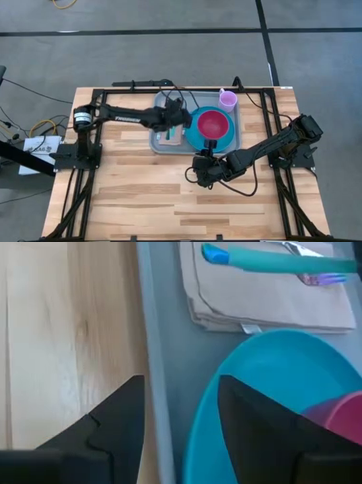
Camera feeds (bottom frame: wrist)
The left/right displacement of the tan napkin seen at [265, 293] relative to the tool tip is 10 cm right.
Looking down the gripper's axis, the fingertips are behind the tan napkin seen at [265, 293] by 22 cm.
